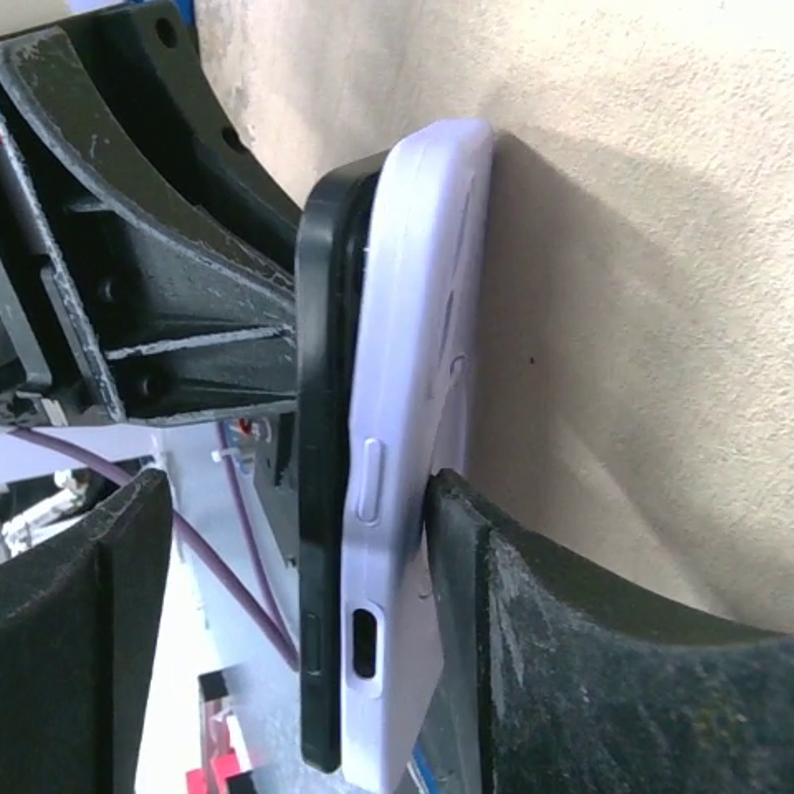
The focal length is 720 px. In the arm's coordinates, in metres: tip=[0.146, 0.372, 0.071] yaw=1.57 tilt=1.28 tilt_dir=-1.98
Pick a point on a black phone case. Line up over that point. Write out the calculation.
Black phone case: pixel (334, 230)
Going straight down, the gripper lands at: (550, 435)
Offset right in the image: about 0.002 m
Offset up in the image: about 0.053 m
Image right, in the arm's axes = (cos(yaw), sin(yaw)) = (cos(1.57), sin(1.57)) = (0.001, 1.000)
Image up, in the arm's axes = (-sin(yaw), cos(yaw)) = (-1.000, 0.001)
Move = offset right * image right + offset up * image up = 0.002 * (0.001, 1.000) + 0.053 * (-1.000, 0.001) = (-0.053, 0.002) m
New position = tip + move = (0.146, 0.372) + (-0.053, 0.002) = (0.093, 0.374) m
Distance to move = sqrt((-0.053)^2 + 0.002^2) = 0.053 m
Lined up already (within 0.02 m)? 0.053 >= 0.02, so no
